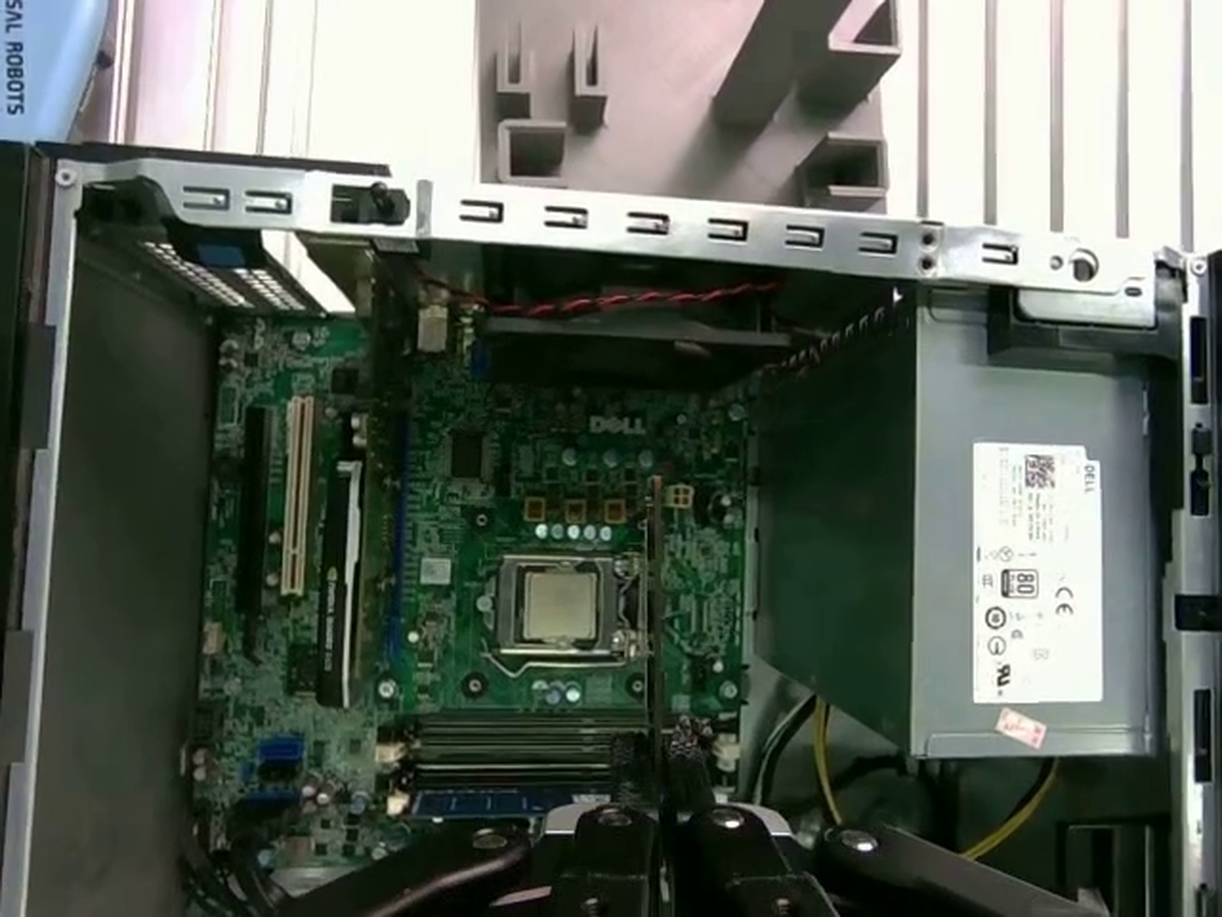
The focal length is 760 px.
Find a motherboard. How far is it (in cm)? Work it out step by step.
Location: (430, 610)
Edge pixels: (205, 581), (743, 613)
Size in pixels = sqrt((743 - 205)^2 + (613 - 581)^2) = 539 px
Real size ≈ 24.4 cm
Distance = focal length * real size / size in pixels = 760 * 24.4 / 539 = 34.4 cm
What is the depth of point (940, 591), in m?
0.224
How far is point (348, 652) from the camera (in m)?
0.269
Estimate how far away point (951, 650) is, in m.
0.223
